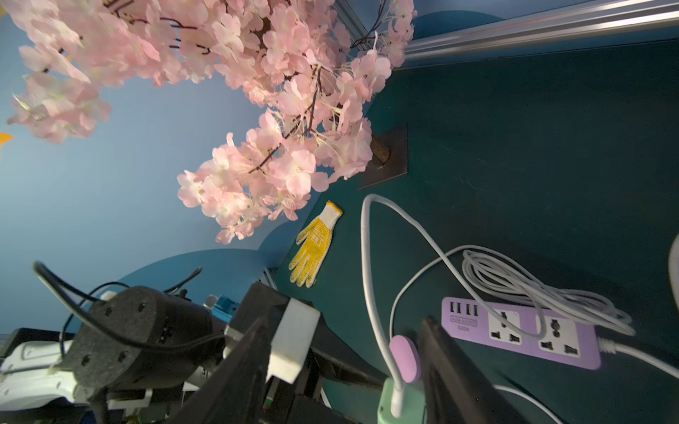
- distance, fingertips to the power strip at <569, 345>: 31 centimeters.
